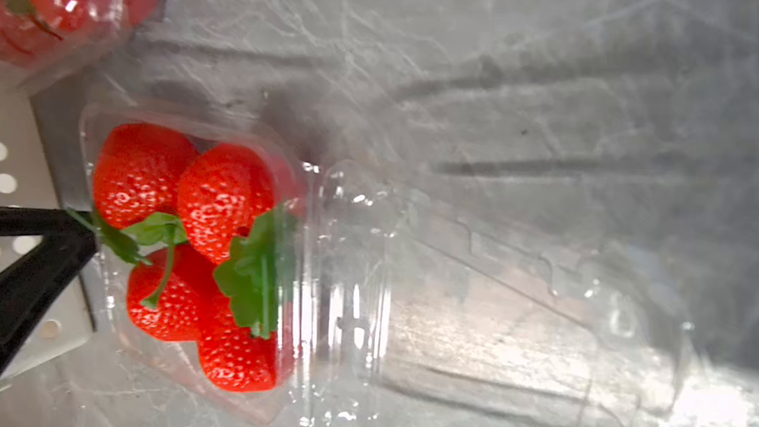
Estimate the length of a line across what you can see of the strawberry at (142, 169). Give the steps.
Actual size ≈ 3.8 cm
Endpoints: (118, 228), (160, 126)
Size in pixels = √((160 − 118)² + (228 − 126)²) = 110 px
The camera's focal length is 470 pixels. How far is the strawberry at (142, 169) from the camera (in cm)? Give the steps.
Depth = focal length × actual size ÷ size in pixels = 470 × 3.8 ÷ 110 = 16.2 cm
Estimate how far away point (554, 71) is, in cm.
11.9
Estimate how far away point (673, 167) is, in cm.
11.2
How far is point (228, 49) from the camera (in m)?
0.169
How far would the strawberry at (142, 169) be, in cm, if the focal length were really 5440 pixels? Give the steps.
Depth = focal length × actual size ÷ size in pixels = 5440 × 3.8 ÷ 110 = 187.9 cm
